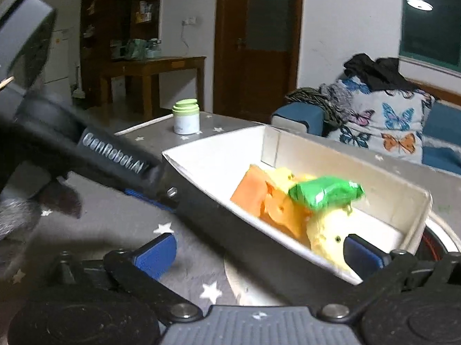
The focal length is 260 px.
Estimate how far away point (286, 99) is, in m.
1.565
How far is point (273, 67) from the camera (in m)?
1.961
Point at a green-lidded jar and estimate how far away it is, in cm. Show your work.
Location: (185, 110)
Edges: (173, 117), (199, 115)
Size in the image = sqrt((199 - 173)^2 + (117 - 115)^2) = 26 px
Physical size ≈ 5.9 cm
Depth = focal length * physical size / size in the image = 260 * 5.9 / 26 = 59.0 cm
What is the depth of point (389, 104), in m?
1.389
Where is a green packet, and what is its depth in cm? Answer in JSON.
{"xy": [326, 192], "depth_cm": 23.4}
